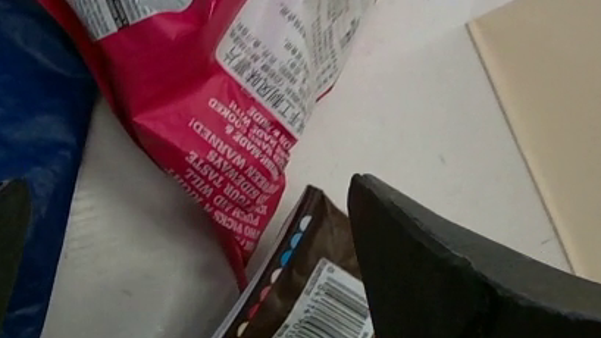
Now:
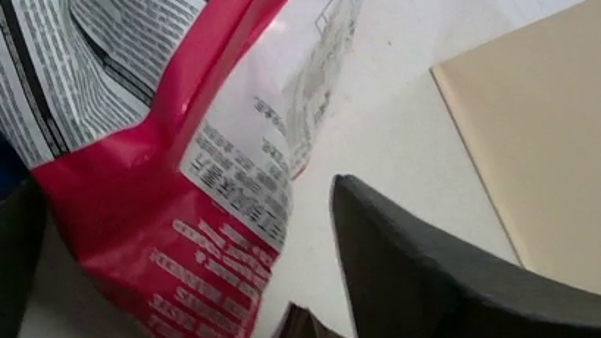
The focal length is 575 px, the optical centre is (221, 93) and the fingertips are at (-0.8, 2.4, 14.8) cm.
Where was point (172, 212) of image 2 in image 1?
[207, 89]
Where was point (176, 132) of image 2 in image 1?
[211, 14]
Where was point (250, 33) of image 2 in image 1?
out of view
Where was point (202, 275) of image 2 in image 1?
[230, 144]
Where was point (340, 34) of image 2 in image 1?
out of view
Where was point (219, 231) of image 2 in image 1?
[246, 112]
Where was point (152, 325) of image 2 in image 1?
[187, 178]
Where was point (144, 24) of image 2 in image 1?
out of view
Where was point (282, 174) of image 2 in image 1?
[302, 71]
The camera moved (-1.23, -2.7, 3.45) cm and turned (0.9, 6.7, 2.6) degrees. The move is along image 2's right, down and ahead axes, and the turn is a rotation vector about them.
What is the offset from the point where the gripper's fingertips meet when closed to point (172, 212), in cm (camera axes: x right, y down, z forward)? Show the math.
In image 1: (207, 89)
Lens distortion: small
Corrected for the turn = (207, 89) rotated by (-0.9, -6.7, -2.6) degrees = (139, 100)
Disparity in y = 100 - 212 = -112 px
Pixels from centre = 100 - 93 = 7 px
Depth = (focal length * move down - pixels from centre * move ahead) / disparity = (575 * (-2.7) - 7 * 3.45) / (-112) = (-1552.5 - 24.15) / (-112) = -1576.65 / (-112) = 14.1 cm
Right of the camera = (x - centre x) * depth / focal length = (172 - 221) * 14.1 / 575 = -1.2 cm
Down from the camera = (y - centre y) * depth / focal length = (212 - 93) * 14.1 / 575 = 2.9 cm
Offset = (right, down, depth) - fingertips = (-1.2, 2.9, 14.1) - (-0.8, 2.4, 14.8) = (-0.4, 0.5, -0.7) cm
Between the fingers? yes
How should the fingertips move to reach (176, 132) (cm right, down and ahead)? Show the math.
In image 1: (211, 14)
Lens distortion: small
Corrected for the turn = (211, 14) rotated by (-0.9, -6.7, -2.6) degrees = (140, 25)
Disparity in y = 25 - 132 = -107 px
Pixels from centre = 25 - 93 = -68 px
Depth = (focal length * move down - pixels from centre * move ahead) / disparity = (575 * (-2.7) - (-68) * 3.45) / (-107) = (-1552.5 - (-234.6)) / (-107) = -1317.9 / (-107) = 12.3 cm
Right of the camera = (x - centre x) * depth / focal length = (176 - 221) * 12.3 / 575 = -1.0 cm
Down from the camera = (y - centre y) * depth / focal length = (132 - 93) * 12.3 / 575 = 0.8 cm
Offset = (right, down, depth) - fingertips = (-1.0, 0.8, 12.3) - (-0.8, 2.4, 14.8) = (-0.2, -1.6, -2.5) cm
Between the fingers? no
